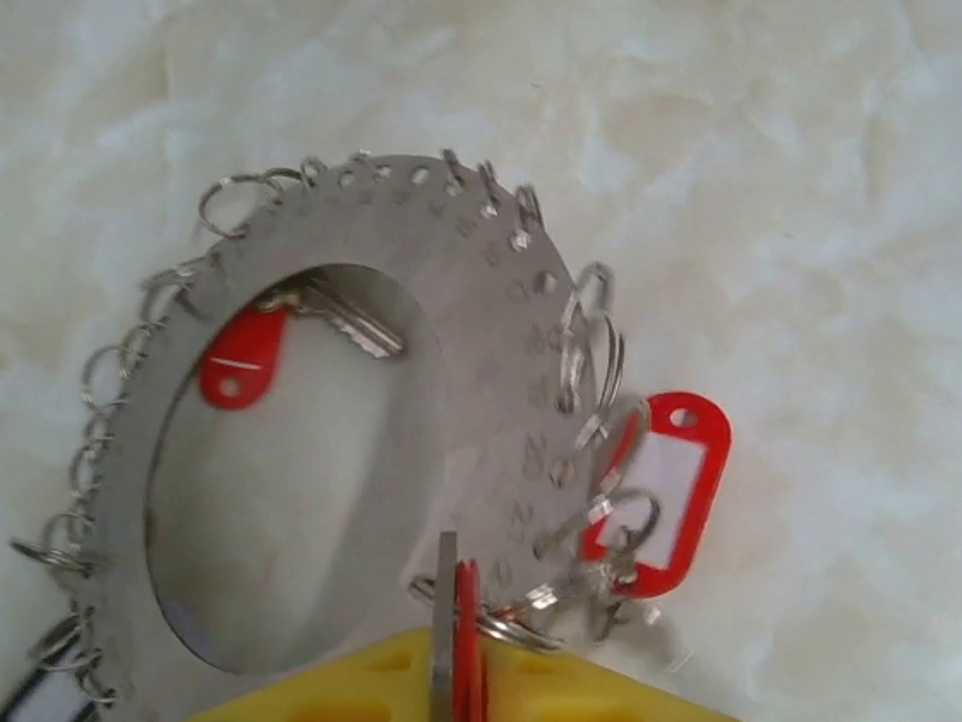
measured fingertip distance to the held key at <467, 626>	2.4 cm
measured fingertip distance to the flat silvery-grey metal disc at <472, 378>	5.0 cm
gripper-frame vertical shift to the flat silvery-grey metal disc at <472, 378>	up 2.4 cm
